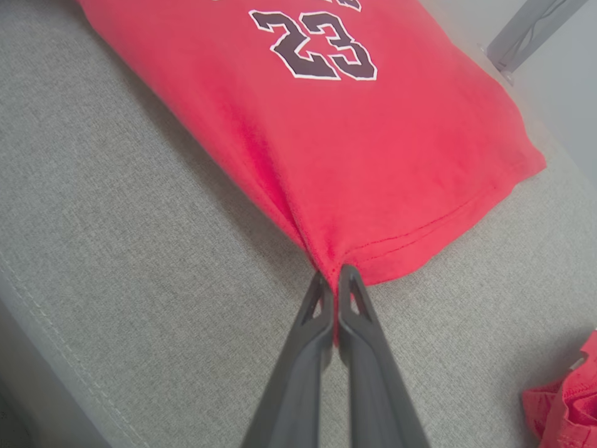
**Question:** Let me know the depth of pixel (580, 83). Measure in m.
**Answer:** Close to 0.477 m.

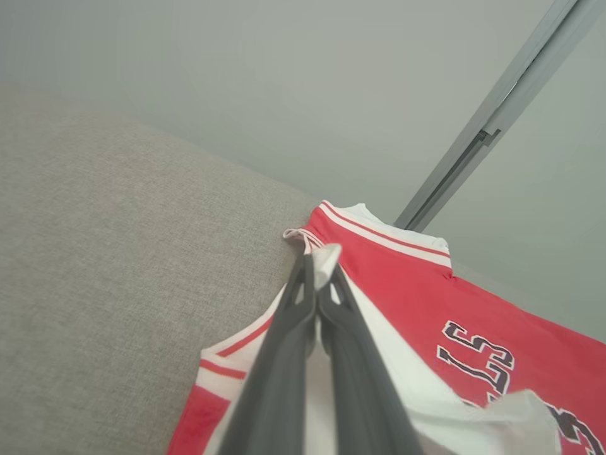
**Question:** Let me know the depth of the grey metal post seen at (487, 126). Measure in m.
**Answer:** Close to 0.555 m.

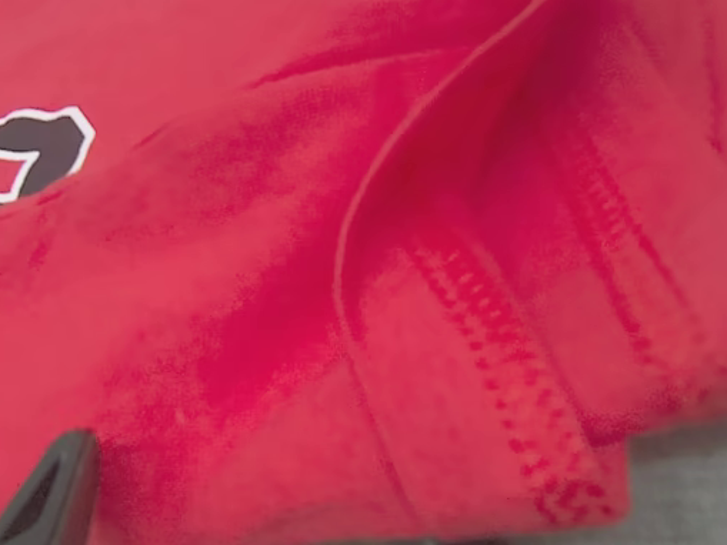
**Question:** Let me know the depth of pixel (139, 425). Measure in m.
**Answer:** Close to 0.106 m.

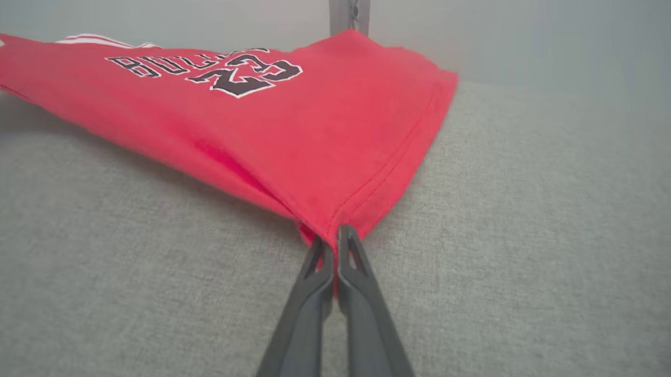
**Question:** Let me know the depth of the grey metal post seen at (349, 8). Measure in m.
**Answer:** Close to 0.493 m.

